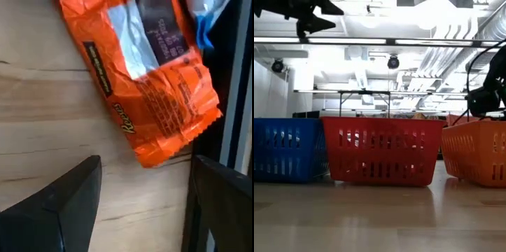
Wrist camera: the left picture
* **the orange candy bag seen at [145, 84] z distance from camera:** 4 in.
